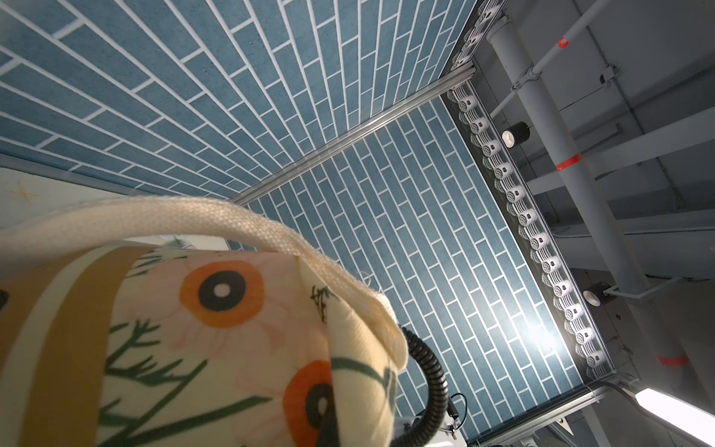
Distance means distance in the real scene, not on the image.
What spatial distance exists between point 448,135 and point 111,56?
31.03 inches

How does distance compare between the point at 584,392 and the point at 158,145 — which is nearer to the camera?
the point at 158,145

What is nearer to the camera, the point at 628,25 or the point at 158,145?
the point at 158,145

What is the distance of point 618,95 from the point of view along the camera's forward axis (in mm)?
1917

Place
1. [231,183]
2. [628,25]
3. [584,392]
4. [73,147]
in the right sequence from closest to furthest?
[73,147]
[231,183]
[584,392]
[628,25]

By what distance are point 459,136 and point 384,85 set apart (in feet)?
1.01

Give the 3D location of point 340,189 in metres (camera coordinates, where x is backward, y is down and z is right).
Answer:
(-0.801, -0.150, -0.028)

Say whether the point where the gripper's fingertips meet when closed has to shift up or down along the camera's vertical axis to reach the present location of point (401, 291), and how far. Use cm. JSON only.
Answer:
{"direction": "down", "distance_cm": 10.3}

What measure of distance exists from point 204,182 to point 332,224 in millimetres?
366

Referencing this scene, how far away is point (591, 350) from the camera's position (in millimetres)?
774

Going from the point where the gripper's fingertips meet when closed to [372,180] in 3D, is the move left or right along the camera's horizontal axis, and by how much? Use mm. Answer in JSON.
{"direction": "right", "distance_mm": 73}

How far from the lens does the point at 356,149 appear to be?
804 millimetres

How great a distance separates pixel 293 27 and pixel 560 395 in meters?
1.13

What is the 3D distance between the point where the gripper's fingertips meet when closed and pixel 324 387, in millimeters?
27

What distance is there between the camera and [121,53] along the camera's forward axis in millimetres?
303

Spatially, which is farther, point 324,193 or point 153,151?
point 324,193

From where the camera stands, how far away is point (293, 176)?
796mm

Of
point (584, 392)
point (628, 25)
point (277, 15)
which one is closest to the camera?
point (277, 15)

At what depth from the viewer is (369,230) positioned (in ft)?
2.61

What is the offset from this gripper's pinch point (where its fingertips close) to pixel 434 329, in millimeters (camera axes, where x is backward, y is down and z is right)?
(-685, 211, 266)

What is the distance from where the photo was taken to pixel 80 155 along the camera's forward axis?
1.310 feet

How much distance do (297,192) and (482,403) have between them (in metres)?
0.84

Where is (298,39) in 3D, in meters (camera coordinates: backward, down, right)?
(-0.405, -0.303, -0.083)

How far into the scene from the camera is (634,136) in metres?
1.95

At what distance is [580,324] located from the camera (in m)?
0.77

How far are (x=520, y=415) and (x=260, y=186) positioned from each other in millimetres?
1056

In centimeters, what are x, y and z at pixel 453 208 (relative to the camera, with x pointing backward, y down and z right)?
(-79.2, -9.2, 32.8)
